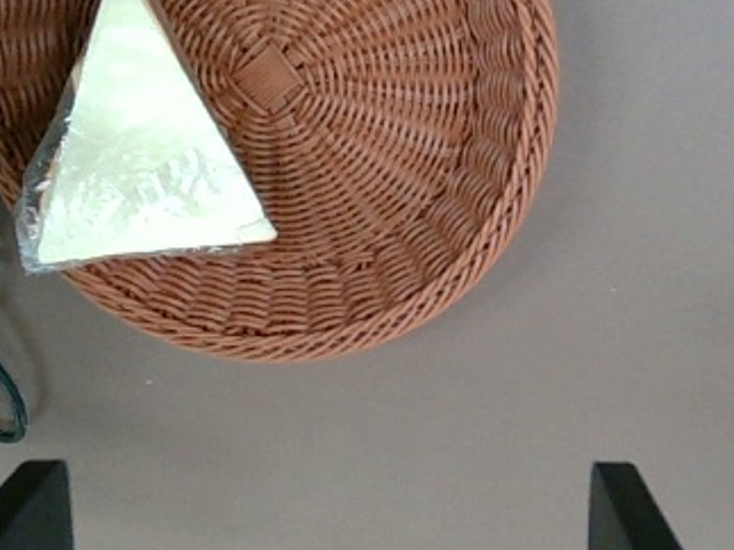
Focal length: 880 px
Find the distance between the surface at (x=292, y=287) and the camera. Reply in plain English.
The surface at (x=292, y=287) sits about 19.4 inches away.

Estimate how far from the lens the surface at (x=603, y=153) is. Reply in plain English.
Roughly 18.7 inches.

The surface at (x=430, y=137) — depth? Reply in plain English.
It's about 18.2 inches away.

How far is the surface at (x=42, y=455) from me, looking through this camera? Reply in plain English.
Roughly 23.2 inches from the viewpoint.

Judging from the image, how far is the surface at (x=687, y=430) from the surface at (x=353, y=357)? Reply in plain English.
It's about 8.2 inches.

